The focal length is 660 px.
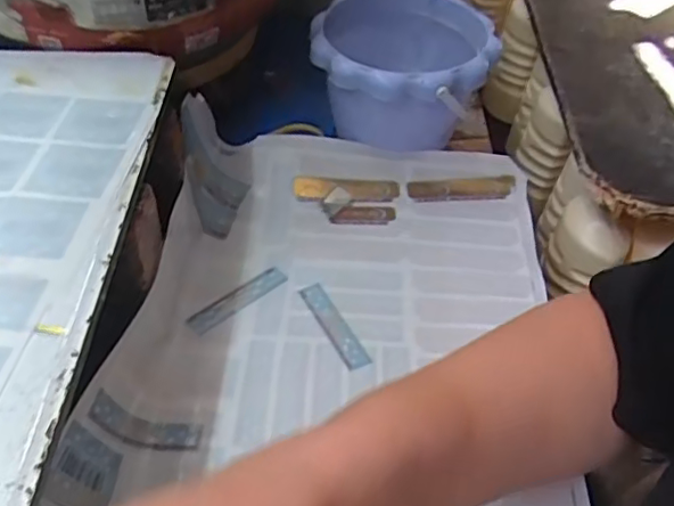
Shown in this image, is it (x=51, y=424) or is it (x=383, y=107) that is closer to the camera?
(x=51, y=424)

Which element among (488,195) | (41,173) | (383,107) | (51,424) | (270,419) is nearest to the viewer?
(51,424)

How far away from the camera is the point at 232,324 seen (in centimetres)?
48.1

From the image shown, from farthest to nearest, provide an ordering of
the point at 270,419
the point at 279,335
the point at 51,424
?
the point at 279,335 → the point at 270,419 → the point at 51,424

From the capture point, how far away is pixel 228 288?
0.501 metres

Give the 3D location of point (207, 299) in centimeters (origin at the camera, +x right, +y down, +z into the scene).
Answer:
(-9.7, 3.5, 49.1)

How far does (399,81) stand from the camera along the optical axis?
50.1cm

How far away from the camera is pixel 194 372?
0.447m

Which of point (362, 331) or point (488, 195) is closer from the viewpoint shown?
point (362, 331)

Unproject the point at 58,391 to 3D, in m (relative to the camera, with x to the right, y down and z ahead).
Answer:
(-0.126, 0.063, 0.297)

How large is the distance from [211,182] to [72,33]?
0.154m

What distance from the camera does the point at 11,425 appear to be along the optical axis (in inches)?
11.19

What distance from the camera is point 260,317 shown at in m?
0.484

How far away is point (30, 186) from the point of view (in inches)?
14.93

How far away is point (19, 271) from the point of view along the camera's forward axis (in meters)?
0.342

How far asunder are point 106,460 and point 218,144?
0.296m

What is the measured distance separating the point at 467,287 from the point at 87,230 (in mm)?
285

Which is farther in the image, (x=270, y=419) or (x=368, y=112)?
(x=368, y=112)

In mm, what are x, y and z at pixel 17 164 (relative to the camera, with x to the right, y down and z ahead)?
(-189, -52, 394)

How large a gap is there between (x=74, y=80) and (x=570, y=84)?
48.9 centimetres

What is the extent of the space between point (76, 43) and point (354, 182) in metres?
0.245

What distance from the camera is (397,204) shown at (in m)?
0.574

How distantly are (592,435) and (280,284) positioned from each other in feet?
0.854
